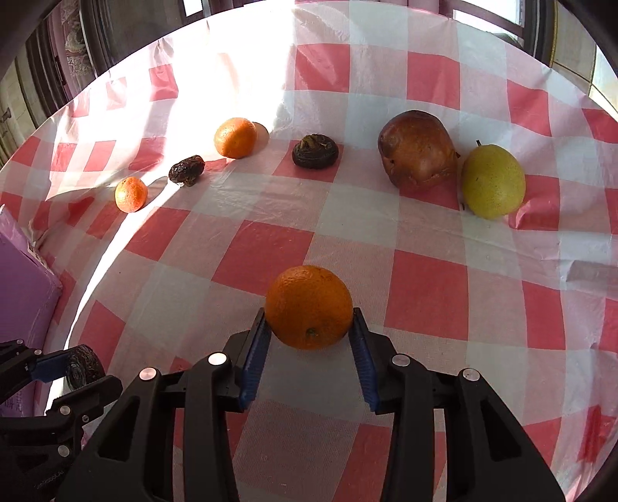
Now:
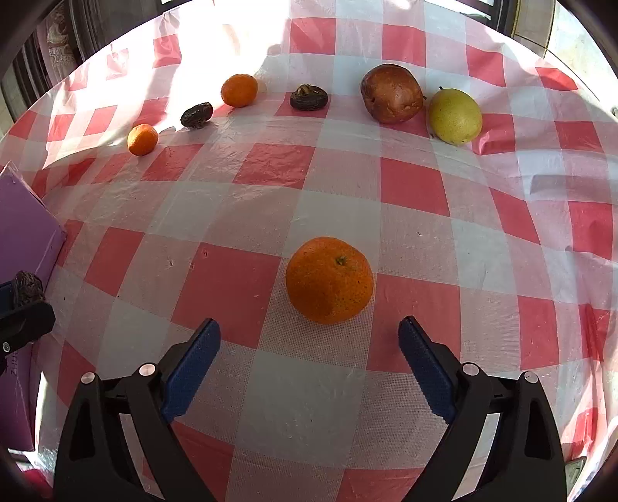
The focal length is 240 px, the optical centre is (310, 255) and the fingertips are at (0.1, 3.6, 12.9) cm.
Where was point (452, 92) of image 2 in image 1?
[492, 152]
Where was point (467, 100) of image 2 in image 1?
[510, 165]
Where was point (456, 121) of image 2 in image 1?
[496, 196]
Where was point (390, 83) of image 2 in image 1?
[416, 143]
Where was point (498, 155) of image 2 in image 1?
[537, 232]
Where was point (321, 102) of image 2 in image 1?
[329, 159]
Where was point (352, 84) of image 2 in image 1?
[368, 132]
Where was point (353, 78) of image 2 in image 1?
[370, 124]
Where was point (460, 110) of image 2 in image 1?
[502, 181]
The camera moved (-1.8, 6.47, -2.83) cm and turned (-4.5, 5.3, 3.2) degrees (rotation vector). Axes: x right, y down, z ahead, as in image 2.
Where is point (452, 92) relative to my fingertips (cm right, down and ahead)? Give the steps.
Match in image 1: (492, 152)
Lens distortion: too large to triangulate
Depth by eye ≈ 16.4 cm
Right of the camera ≈ 13.9 cm
Down from the camera ≈ -16.0 cm
From the fingertips = (right, down, depth) − fingertips = (13.9, -16.0, 16.4) − (0.1, 3.6, 12.9) = (13.8, -19.6, 3.5) cm
If I closed now, would that point be between the fingertips? no
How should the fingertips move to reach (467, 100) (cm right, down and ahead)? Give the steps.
Match in image 1: (510, 165)
Lens distortion: too large to triangulate
Depth by eye ≈ 15.8 cm
Right of the camera ≈ 15.2 cm
Down from the camera ≈ -15.0 cm
From the fingertips = (right, down, depth) − fingertips = (15.2, -15.0, 15.8) − (0.1, 3.6, 12.9) = (15.1, -18.6, 2.9) cm
If I closed now, would that point be between the fingertips? no
